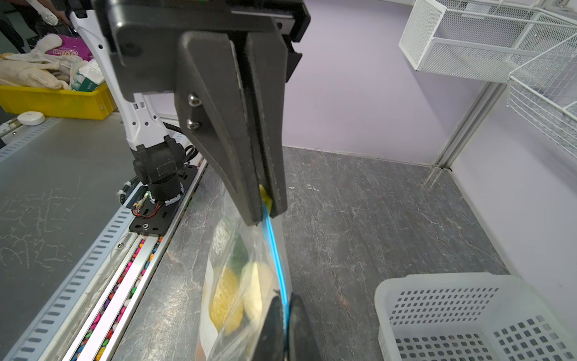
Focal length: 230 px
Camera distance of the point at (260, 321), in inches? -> 4.1 in.
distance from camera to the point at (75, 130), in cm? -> 65.1 cm.
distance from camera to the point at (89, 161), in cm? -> 57.8 cm.
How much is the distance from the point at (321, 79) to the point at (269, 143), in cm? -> 60.0 cm.
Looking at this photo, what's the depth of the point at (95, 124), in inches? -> 26.8 in.
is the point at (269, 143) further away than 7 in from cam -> No.
